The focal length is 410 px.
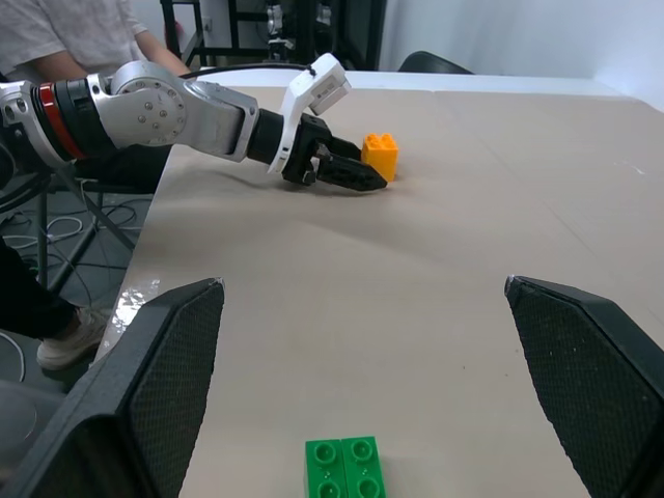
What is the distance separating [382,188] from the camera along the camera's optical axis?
0.429m

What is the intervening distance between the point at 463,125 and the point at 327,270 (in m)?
0.383

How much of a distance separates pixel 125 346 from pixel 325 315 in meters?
0.222

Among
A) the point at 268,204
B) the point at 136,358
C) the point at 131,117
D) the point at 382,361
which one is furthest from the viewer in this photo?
the point at 268,204

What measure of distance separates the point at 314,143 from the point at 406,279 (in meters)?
0.156

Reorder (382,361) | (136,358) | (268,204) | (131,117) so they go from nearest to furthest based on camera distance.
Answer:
1. (136,358)
2. (382,361)
3. (131,117)
4. (268,204)

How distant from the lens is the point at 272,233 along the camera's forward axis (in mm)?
356

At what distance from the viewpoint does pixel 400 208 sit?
0.402 m

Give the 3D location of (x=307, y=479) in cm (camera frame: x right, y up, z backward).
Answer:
(-0.8, -9.7, -17.1)

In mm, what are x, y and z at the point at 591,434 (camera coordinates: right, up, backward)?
(46, -33, -71)

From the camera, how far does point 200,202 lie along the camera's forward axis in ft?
1.267

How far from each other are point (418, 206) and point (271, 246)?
156mm

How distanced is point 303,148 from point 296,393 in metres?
0.228

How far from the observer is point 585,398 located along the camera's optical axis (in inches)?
2.85

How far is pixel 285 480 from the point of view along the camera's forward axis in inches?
7.76

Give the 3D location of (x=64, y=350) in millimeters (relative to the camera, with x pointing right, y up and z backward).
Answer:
(-654, -256, -1013)

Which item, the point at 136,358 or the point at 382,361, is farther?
the point at 382,361

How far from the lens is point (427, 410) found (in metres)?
0.231

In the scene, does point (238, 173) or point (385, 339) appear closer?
point (385, 339)

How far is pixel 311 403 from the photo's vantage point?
0.230 meters

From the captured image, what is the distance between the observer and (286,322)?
0.908ft
